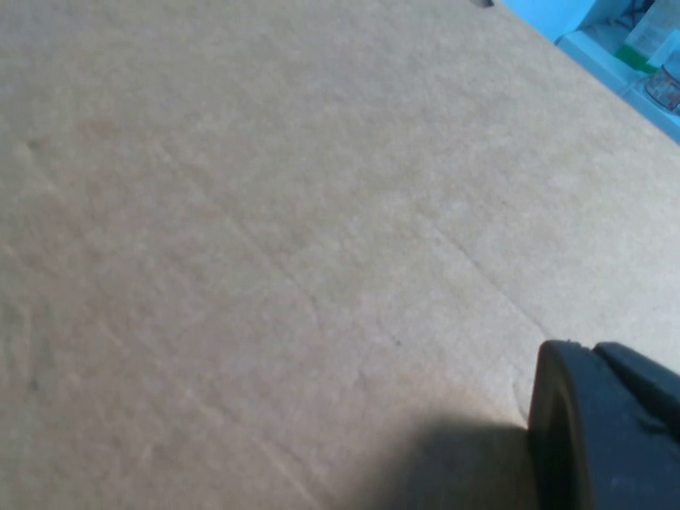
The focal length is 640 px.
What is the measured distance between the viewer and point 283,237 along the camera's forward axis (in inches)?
5.08

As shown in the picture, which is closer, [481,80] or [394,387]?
[394,387]

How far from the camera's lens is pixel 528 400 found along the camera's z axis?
0.406 feet

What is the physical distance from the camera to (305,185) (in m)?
0.140

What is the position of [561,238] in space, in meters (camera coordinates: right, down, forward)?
(0.056, -0.006, 0.160)

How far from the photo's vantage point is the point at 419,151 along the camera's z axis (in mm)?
162

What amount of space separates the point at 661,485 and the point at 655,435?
12mm

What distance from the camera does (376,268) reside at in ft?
0.435

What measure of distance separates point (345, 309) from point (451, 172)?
0.184 feet

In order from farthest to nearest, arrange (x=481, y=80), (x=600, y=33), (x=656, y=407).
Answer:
(x=600, y=33) > (x=481, y=80) > (x=656, y=407)

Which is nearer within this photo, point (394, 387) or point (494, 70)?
point (394, 387)

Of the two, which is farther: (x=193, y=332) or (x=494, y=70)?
(x=494, y=70)

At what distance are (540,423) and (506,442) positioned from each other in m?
0.012

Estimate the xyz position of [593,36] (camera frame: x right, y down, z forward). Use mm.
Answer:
(420, -368, 1054)

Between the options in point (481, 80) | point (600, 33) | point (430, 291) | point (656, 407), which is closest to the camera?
point (656, 407)

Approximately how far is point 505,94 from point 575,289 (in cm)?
7.4

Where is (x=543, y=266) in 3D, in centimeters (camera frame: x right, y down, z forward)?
(4.9, 0.1, 15.1)

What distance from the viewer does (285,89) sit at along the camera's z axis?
15.8 cm

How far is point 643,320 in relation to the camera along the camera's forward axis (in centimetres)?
15.1

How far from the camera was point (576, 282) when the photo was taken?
5.95 inches

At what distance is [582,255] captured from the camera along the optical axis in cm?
15.8

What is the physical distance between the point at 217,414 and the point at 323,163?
67mm

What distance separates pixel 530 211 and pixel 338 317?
6.7cm
